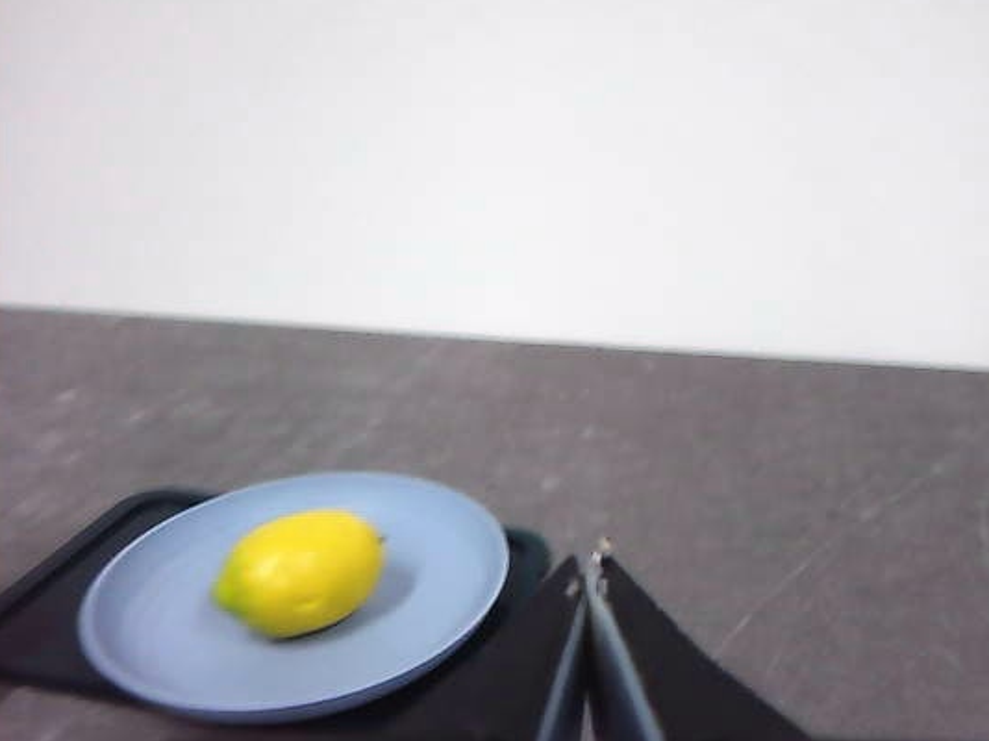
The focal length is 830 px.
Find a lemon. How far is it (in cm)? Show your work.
Location: (300, 571)
Endpoints: (281, 520), (317, 629)
Size in pixels = sqrt((317 - 281)^2 + (629 - 520)^2) = 115 px
Physical size ≈ 5.4 cm
Distance from the camera = focal length * physical size / size in pixels = 830 * 5.4 / 115 = 39.0 cm
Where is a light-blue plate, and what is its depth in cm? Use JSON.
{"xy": [156, 636], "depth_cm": 40.0}
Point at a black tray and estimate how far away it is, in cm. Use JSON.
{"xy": [28, 623], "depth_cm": 41.8}
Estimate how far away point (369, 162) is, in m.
0.761
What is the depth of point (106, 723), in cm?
36.8
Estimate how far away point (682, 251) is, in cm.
76.3
